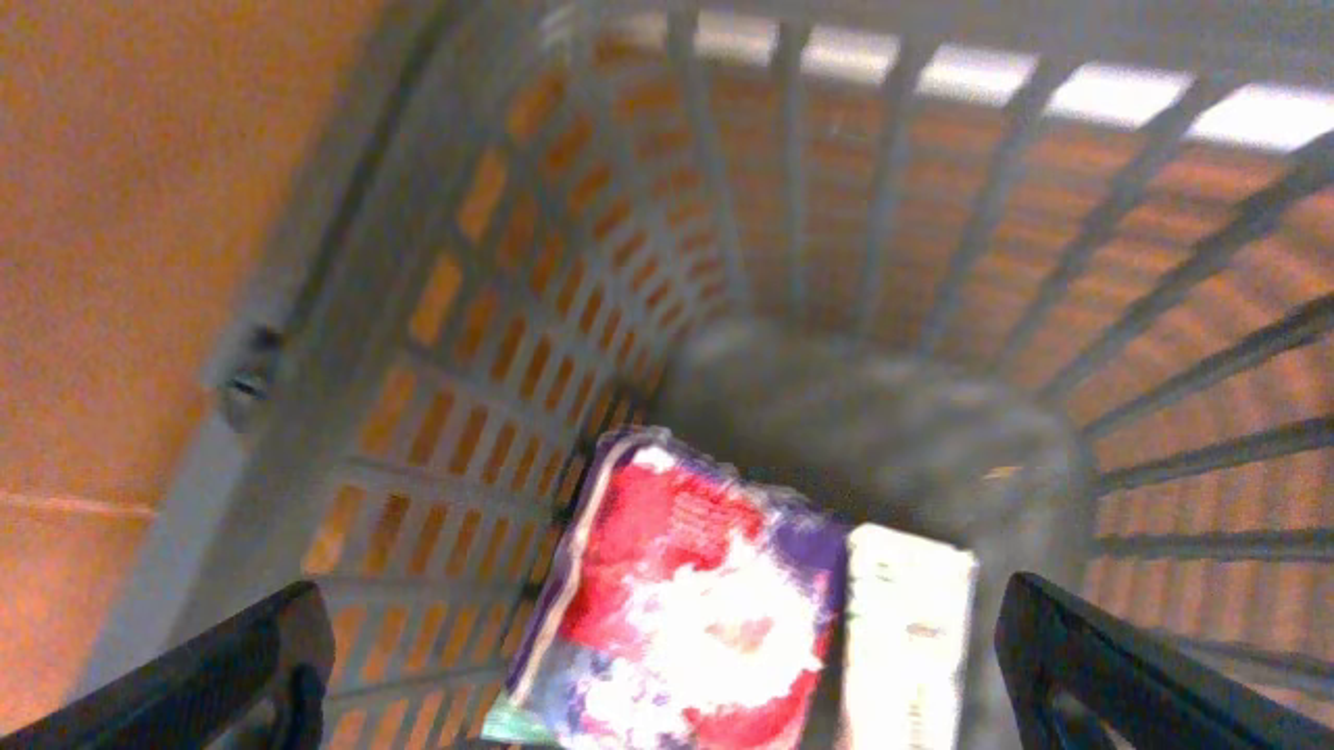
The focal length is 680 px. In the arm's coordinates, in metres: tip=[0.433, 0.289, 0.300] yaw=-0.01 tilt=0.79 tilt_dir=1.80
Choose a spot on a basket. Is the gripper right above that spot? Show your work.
Basket: at (788, 228)
Where the gripper would land: (777, 600)
Offset right in the image ≈ 0.013 m
Offset up in the image ≈ 0.154 m
Image right, in the arm's axes = (cos(yaw), sin(yaw)) = (cos(-0.01), sin(-0.01)) = (1.000, -0.010)
Image up, in the arm's axes = (-sin(yaw), cos(yaw)) = (0.010, 1.000)
Move = offset right × image right + offset up × image up = 0.013 × (1.000, -0.010) + 0.154 × (0.010, 1.000) = (0.015, 0.154) m
Target = tip + move = (0.433, 0.289) + (0.015, 0.154) = (0.448, 0.443) m
Length of the move = √(0.015² + 0.154²) = 0.155 m
Lined up (within 0.02 m)? 0.155 ≥ 0.02, so no
